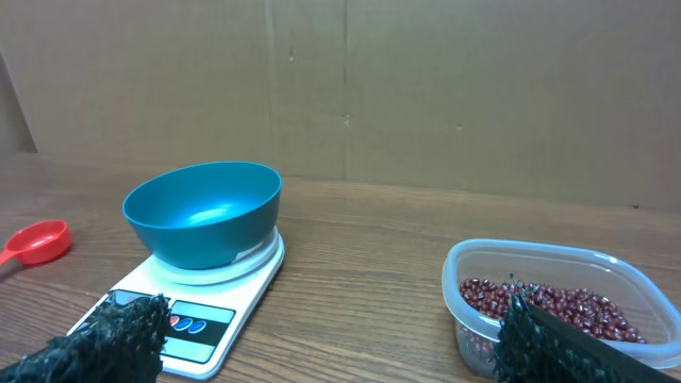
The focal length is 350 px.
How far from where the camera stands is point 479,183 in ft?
1.941

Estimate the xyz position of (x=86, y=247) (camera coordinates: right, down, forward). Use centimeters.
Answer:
(-34.3, 7.9, 46.8)

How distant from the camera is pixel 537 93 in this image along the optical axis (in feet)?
1.694

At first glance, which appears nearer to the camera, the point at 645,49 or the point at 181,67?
the point at 645,49

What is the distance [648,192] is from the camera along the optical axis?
524 mm

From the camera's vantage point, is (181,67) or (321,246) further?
(181,67)

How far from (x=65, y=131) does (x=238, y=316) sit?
79.1 cm

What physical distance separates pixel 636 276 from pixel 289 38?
555 millimetres

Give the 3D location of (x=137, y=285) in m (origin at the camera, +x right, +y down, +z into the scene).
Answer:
(-0.209, 0.100, 0.358)

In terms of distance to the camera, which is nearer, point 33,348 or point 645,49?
point 33,348

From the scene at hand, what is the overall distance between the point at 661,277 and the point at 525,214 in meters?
0.171

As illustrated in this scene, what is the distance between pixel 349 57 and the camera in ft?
1.879

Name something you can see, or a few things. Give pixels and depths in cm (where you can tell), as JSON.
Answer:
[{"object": "white scale", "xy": [197, 303], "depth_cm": 33.4}, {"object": "clear plastic tub", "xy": [553, 309]}, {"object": "empty blue bowl", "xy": [202, 211], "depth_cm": 45.3}, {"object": "red scoop", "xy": [34, 244], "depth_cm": 44.3}]

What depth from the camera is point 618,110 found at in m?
0.495

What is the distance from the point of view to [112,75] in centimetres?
71.7

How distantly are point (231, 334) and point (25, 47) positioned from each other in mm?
861

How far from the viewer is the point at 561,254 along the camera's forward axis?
0.311 meters

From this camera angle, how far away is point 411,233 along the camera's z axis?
1.580 ft
